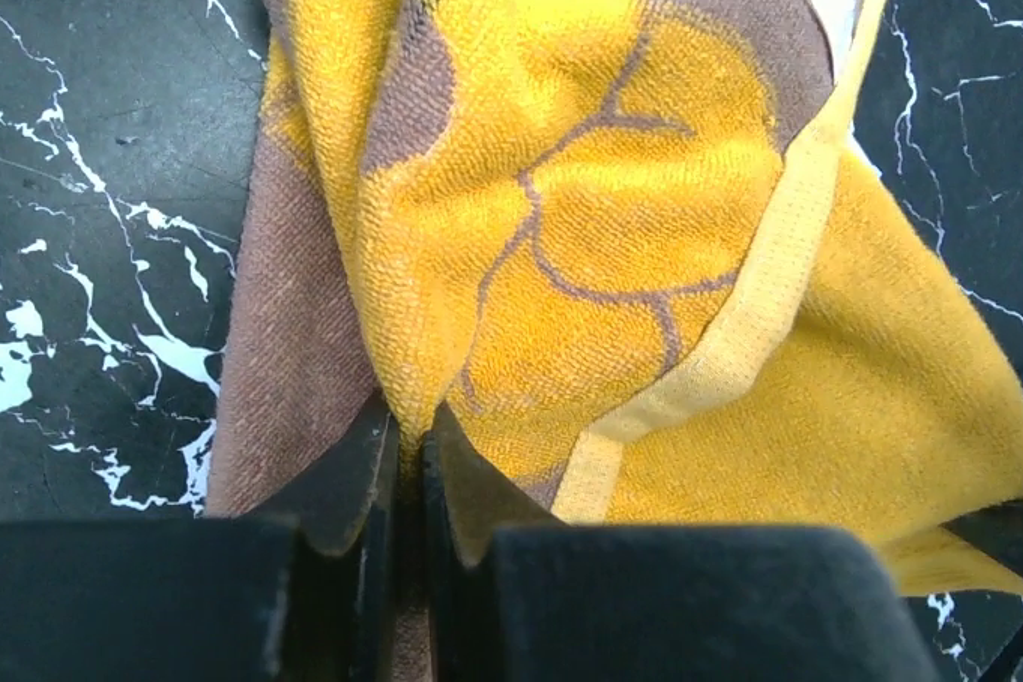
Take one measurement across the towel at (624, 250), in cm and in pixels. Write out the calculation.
Real size: about 16.5 cm
Opposite edges: (248, 214), (955, 283)
Apparent size = sqrt((955 - 248)^2 + (283 - 214)^2) = 710 px
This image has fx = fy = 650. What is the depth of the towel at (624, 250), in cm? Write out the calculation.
Depth = focal length * real size / apparent size = 650 * 16.5 / 710 = 15.1 cm
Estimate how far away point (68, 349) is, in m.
0.138
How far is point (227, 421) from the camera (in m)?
0.133
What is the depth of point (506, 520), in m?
0.079
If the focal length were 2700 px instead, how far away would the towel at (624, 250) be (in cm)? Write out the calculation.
Depth = focal length * real size / apparent size = 2700 * 16.5 / 710 = 62.7 cm
